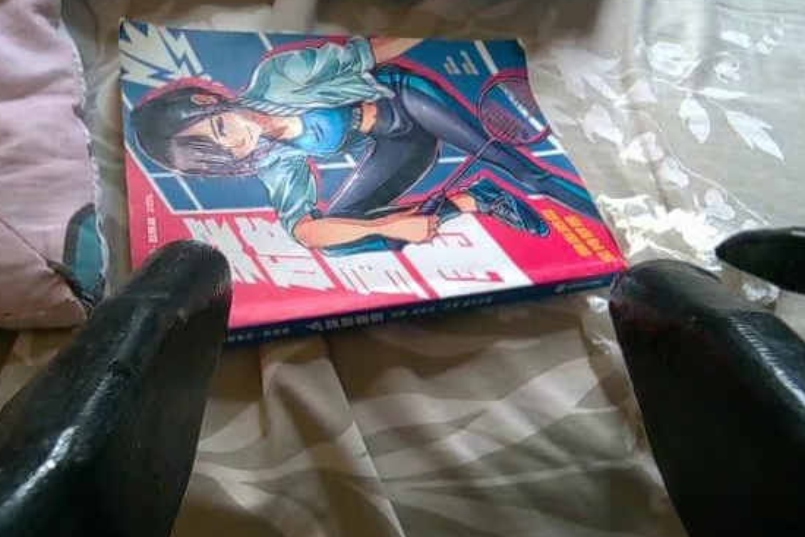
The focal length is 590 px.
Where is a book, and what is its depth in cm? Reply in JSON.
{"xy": [381, 179], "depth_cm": 25.4}
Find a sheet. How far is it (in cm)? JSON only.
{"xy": [458, 454], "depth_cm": 22.6}
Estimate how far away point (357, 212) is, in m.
0.241
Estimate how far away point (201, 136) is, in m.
0.238
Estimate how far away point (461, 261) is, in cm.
24.1
